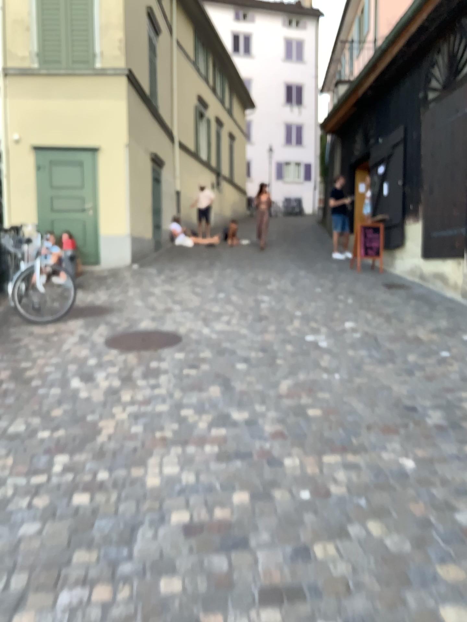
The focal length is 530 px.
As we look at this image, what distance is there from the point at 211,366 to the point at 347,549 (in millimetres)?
2440

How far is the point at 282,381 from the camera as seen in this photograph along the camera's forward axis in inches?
158

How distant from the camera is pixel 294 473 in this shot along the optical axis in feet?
8.60

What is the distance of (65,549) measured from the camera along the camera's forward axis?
206 centimetres

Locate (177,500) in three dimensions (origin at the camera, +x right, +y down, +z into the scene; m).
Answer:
(-0.25, 0.89, 2.38)

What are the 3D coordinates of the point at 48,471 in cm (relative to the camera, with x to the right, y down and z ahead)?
(-93, 85, 266)

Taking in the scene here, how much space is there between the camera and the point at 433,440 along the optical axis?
9.92 feet

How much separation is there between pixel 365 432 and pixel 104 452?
1503 mm

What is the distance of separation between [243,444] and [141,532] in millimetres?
910

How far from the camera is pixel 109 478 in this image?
258 cm

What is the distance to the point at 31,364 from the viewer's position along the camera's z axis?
4.37 m

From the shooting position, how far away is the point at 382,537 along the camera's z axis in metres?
2.14

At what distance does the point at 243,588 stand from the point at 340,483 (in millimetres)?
850

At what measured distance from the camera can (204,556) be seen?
2010 millimetres

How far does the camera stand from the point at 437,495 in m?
2.44

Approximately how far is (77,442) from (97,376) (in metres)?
1.16

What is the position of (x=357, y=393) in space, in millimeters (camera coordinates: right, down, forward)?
(895, 641, 3768)
